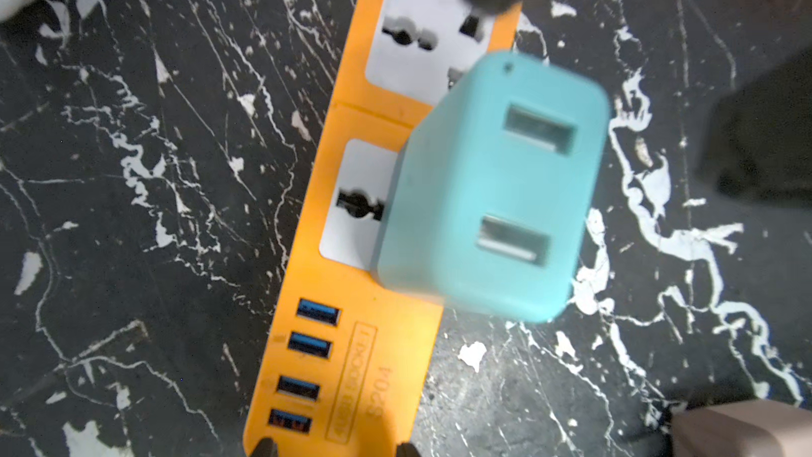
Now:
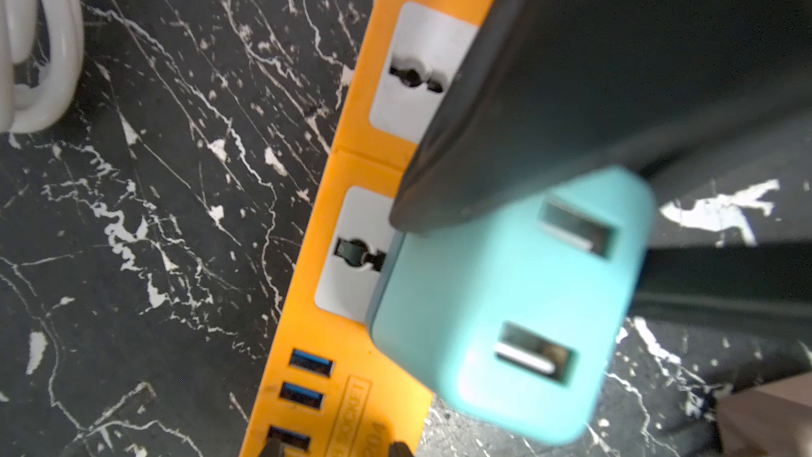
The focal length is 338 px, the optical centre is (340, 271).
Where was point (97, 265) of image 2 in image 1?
[107, 196]
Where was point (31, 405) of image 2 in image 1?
[14, 327]
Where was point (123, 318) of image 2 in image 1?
[126, 253]
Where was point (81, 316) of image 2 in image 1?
[83, 244]
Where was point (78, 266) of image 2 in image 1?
[88, 193]
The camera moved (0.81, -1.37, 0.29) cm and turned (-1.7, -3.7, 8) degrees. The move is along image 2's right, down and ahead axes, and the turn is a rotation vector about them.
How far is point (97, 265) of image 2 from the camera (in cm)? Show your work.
Same point in image 1: (107, 196)
Lens distortion: small
Corrected for the turn = (107, 196) rotated by (1.7, 3.7, -8) degrees = (128, 219)
Disparity in y = 219 - 265 = -46 px
Pixels from centre = 219 - 271 = -52 px
Depth = (focal length * move down - pixels from centre * move ahead) / disparity = (338 * (-1.37) - (-52) * 0.29) / (-46) = (-463.06 - (-15.08)) / (-46) = -447.98 / (-46) = 9.7 cm
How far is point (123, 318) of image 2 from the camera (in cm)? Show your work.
Same point in image 1: (126, 253)
Lens distortion: small
Corrected for the turn = (126, 253) rotated by (1.7, 3.7, -8) degrees = (154, 271)
Disparity in y = 271 - 318 = -47 px
Pixels from centre = 271 - 271 = 0 px
Depth = (focal length * move down - pixels from centre * move ahead) / disparity = (338 * (-1.37) - 0 * 0.29) / (-47) = (-463.06 - 0) / (-47) = -463.06 / (-47) = 9.9 cm
